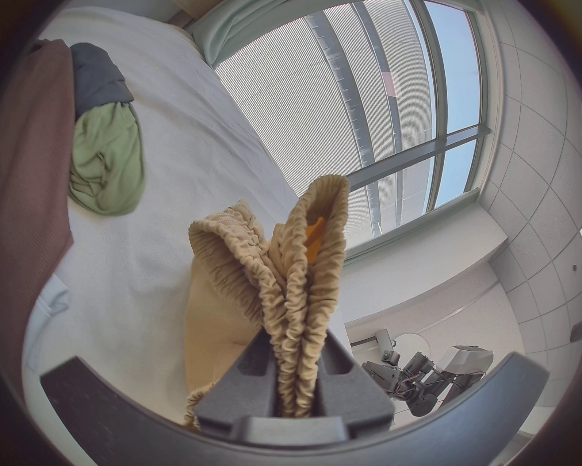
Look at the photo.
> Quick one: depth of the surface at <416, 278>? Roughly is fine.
162 cm.
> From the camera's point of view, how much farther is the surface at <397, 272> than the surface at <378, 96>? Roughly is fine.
89 cm.
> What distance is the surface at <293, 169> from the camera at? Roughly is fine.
129 cm.
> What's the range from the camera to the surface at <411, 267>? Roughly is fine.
170 cm.
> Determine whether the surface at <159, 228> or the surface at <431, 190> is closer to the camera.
The surface at <159, 228>.
